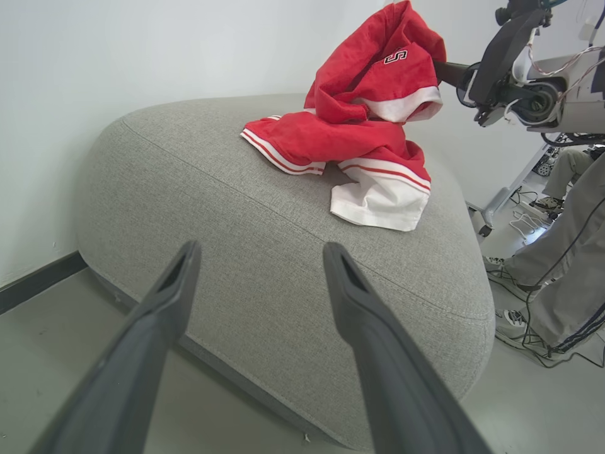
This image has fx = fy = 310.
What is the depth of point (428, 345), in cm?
30.6
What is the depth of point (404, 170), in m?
0.319
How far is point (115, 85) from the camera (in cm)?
43.1
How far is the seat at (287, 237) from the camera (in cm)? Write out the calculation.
True size ≈ 52.4 cm
Opposite edges: (114, 121), (483, 370)
Size in the image = √((483 - 114)² + (370 - 121)²) = 445 px
Distance from the camera = focal length × true size / size in the image = 310 × 52.4 / 445 = 36.5 cm
